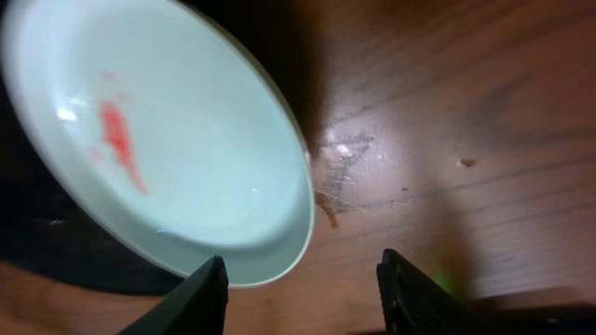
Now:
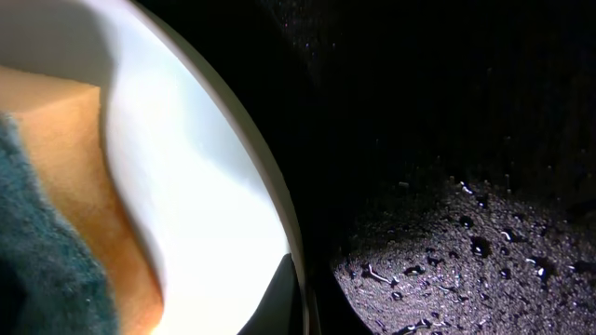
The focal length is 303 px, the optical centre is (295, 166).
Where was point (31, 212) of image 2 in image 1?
out of view
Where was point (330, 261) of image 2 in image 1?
on the gripper
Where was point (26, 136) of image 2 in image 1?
out of view
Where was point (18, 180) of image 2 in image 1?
out of view
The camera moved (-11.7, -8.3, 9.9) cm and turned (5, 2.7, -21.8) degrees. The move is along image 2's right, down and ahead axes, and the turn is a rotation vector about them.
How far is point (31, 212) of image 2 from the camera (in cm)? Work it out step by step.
Match in image 1: out of view, so can't triangulate
Estimated depth ≈ 9.4 cm
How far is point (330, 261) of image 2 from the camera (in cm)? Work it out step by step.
Match in image 1: it moves with the camera, so can't triangulate
Estimated depth ≈ 9.9 cm
